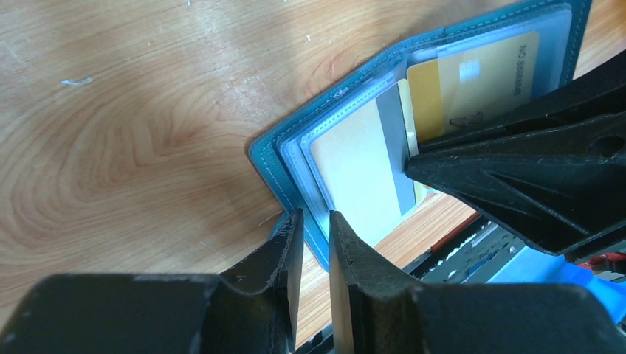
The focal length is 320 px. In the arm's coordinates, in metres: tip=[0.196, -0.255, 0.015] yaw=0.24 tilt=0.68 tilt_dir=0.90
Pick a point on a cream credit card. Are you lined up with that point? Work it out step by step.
Cream credit card: at (355, 169)
Spot straight below the gripper: (313, 215)
Error right in the picture ≈ 0.021 m
Error up in the picture ≈ 0.020 m
Picture right, in the arm's axes = (cos(yaw), sin(yaw)) = (cos(0.24), sin(0.24)) = (0.971, 0.238)
Picture up, in the arm's axes = (-sin(yaw), cos(yaw)) = (-0.238, 0.971)
Move = error right × picture right + error up × picture up = 0.021 × (0.971, 0.238) + 0.020 × (-0.238, 0.971) = (0.016, 0.024) m
Target = tip + move = (0.196, -0.255) + (0.016, 0.024) = (0.212, -0.231) m
Distance to move = √(0.016² + 0.024²) = 0.029 m
Lined up (within 0.02 m)? 0.029 ≥ 0.02, so no
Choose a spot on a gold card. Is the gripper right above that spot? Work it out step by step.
Gold card: at (472, 81)
Spot straight below the gripper: (313, 215)
Error right in the picture ≈ 0.073 m
Error up in the picture ≈ 0.059 m
Picture right, in the arm's axes = (cos(yaw), sin(yaw)) = (cos(0.24), sin(0.24)) = (0.971, 0.238)
Picture up, in the arm's axes = (-sin(yaw), cos(yaw)) = (-0.238, 0.971)
Move = error right × picture right + error up × picture up = 0.073 × (0.971, 0.238) + 0.059 × (-0.238, 0.971) = (0.057, 0.075) m
Target = tip + move = (0.196, -0.255) + (0.057, 0.075) = (0.253, -0.180) m
Distance to move = √(0.057² + 0.075²) = 0.094 m
Lined up (within 0.02 m)? 0.094 ≥ 0.02, so no
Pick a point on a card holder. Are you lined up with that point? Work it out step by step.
Card holder: at (269, 150)
Spot straight below the gripper: (313, 215)
Error right in the picture ≈ -0.019 m
Error up in the picture ≈ 0.036 m
Picture right, in the arm's axes = (cos(yaw), sin(yaw)) = (cos(0.24), sin(0.24)) = (0.971, 0.238)
Picture up, in the arm's axes = (-sin(yaw), cos(yaw)) = (-0.238, 0.971)
Move = error right × picture right + error up × picture up = -0.019 × (0.971, 0.238) + 0.036 × (-0.238, 0.971) = (-0.027, 0.030) m
Target = tip + move = (0.196, -0.255) + (-0.027, 0.030) = (0.169, -0.225) m
Distance to move = √((-0.027)² + 0.030²) = 0.040 m
Lined up (within 0.02 m)? 0.040 ≥ 0.02, so no
